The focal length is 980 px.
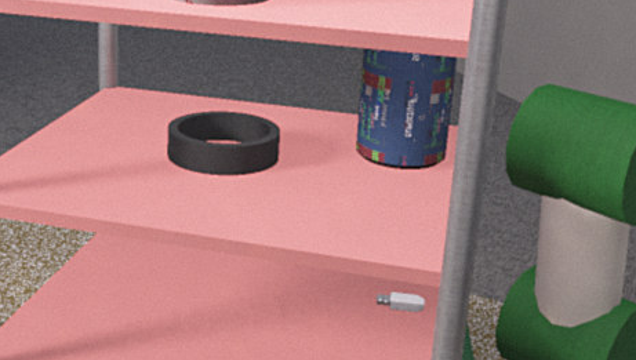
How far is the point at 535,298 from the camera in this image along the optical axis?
960 millimetres

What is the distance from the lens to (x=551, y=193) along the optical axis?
88.8 cm

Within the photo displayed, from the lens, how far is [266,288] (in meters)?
0.91

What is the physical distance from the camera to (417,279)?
0.63 metres

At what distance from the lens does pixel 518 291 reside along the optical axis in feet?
3.19

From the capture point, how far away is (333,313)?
2.859ft

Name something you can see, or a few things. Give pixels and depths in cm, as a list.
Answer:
- USB stick [402, 301]: 88.3 cm

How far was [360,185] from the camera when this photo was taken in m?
0.76

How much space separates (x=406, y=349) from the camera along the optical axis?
82.5 centimetres
